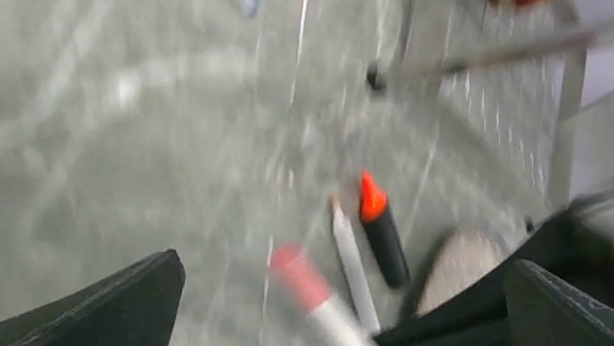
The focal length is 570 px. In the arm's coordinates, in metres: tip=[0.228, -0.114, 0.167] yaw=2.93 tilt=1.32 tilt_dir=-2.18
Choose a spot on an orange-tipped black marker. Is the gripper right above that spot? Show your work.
Orange-tipped black marker: at (377, 220)
Spot straight below the gripper: (48, 287)
Error right in the picture ≈ 0.224 m
Error up in the picture ≈ 0.065 m
Picture right, in the arm's axes = (cos(yaw), sin(yaw)) = (cos(2.93), sin(2.93)) = (-0.978, 0.210)
Picture up, in the arm's axes = (-sin(yaw), cos(yaw)) = (-0.210, -0.978)
Move = error right × picture right + error up × picture up = 0.224 × (-0.978, 0.210) + 0.065 × (-0.210, -0.978) = (-0.233, -0.017) m
New position = tip + move = (0.228, -0.114) + (-0.233, -0.017) = (-0.005, -0.131) m
Length of the move = √((-0.233)² + (-0.017)²) = 0.234 m
Lined up (within 0.02 m)? 0.234 ≥ 0.02, so no
